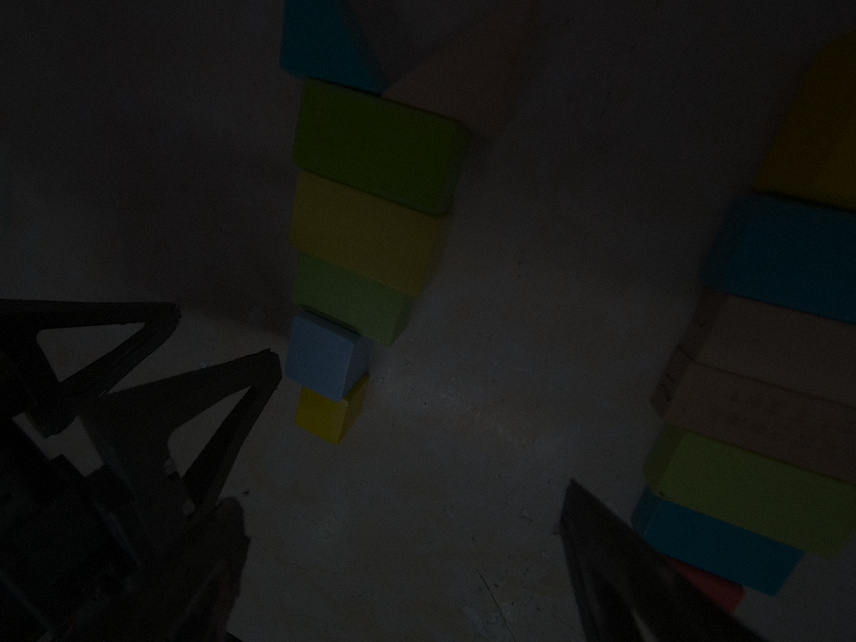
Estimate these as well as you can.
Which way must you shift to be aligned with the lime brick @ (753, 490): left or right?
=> Right.
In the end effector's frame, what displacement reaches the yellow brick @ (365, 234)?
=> 1.7 centimetres left, then 4.9 centimetres up, then 7.6 centimetres forward.
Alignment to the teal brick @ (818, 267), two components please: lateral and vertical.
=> 13.0 centimetres right, then 4.8 centimetres up.
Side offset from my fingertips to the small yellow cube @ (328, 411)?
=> 3.7 centimetres left.
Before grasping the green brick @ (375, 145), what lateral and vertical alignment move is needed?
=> 1.2 centimetres left, then 7.9 centimetres up.
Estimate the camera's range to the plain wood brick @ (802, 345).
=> 12.0 centimetres.
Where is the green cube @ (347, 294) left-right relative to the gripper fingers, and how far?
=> 2.6 centimetres left.
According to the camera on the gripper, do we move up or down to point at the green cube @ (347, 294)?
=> Up.
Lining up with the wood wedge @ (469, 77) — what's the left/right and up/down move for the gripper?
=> 2.0 centimetres right, then 9.8 centimetres up.
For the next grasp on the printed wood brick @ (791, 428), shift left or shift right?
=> Right.
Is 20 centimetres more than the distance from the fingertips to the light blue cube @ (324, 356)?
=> Yes.
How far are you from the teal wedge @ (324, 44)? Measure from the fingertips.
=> 14.6 centimetres.
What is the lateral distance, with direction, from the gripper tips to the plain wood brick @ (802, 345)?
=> 13.3 centimetres right.
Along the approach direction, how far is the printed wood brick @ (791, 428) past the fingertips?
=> 3.4 centimetres.
